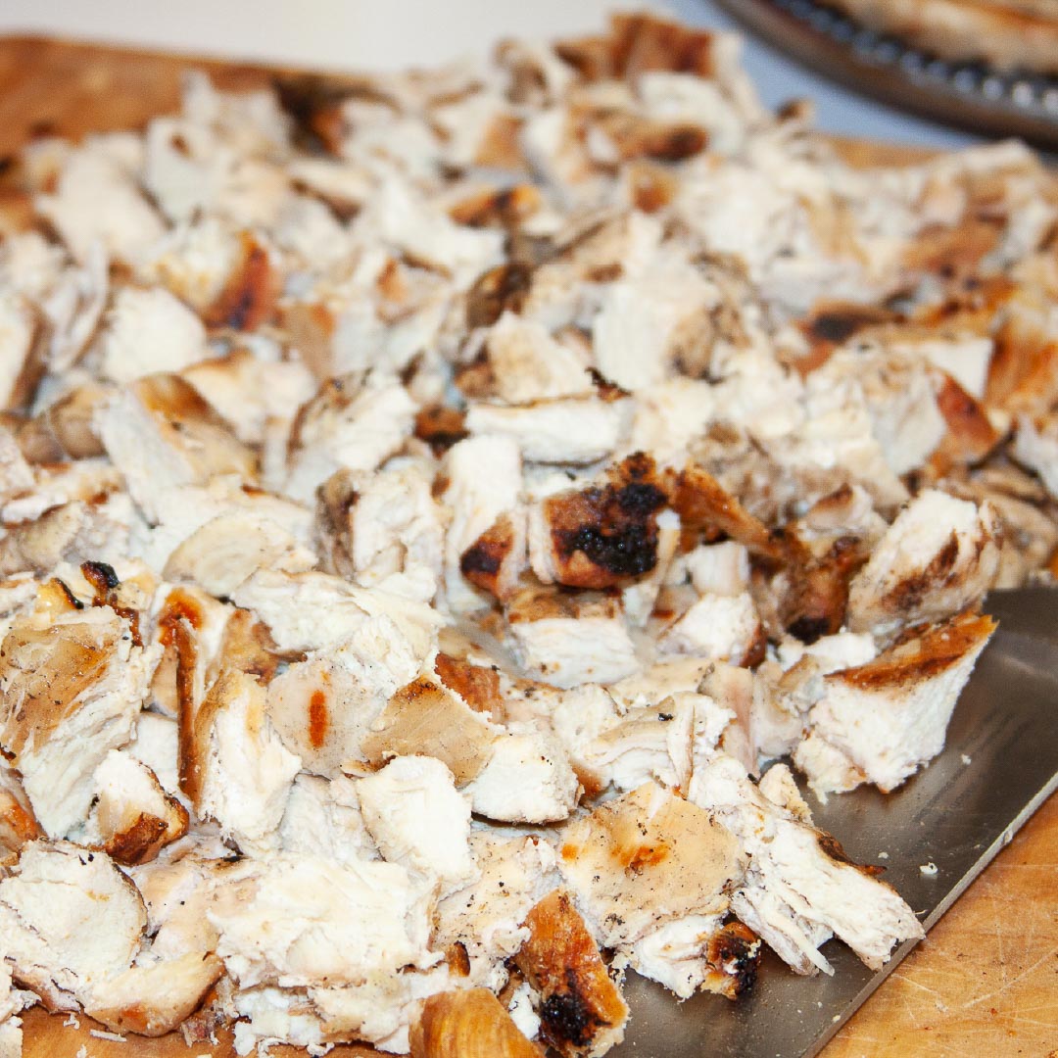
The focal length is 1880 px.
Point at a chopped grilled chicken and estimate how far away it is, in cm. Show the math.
Pixel: (800, 878)
Edge pixels: (695, 775), (887, 961)
Span in the image = √((887 − 695)² + (961 − 775)²) = 267 px
Physical span ≈ 3.7 cm
Depth = focal length × physical span / span in the image = 1880 × 3.7 / 267 = 26.1 cm
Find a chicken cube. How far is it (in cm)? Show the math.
Pixel: (322, 923)
Edge pixels: (216, 929), (431, 916)
Span in the image = √((431 − 216)² + (929 − 916)²) = 215 px
Physical span ≈ 2.8 cm
Depth = focal length × physical span / span in the image = 1880 × 2.8 / 215 = 24.5 cm
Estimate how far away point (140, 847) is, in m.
0.259
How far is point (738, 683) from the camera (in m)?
0.278
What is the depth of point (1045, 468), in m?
0.329
